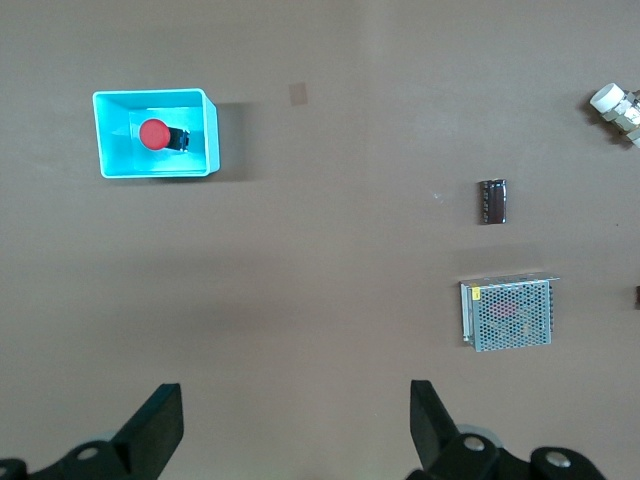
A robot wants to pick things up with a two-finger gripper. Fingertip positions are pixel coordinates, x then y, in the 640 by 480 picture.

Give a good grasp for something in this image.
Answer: [[476, 203], [508, 200]]

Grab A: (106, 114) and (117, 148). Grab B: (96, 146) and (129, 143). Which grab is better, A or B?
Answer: B

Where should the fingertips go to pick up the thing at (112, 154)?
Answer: [[135, 83], [137, 114]]

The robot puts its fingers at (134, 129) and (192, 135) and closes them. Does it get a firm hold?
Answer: Yes

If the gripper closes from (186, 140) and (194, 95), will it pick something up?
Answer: No

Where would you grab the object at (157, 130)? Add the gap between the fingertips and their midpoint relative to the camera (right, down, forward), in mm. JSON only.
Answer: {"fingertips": [[159, 159], [167, 114]], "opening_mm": 60, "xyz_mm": [-213, -143, 513]}

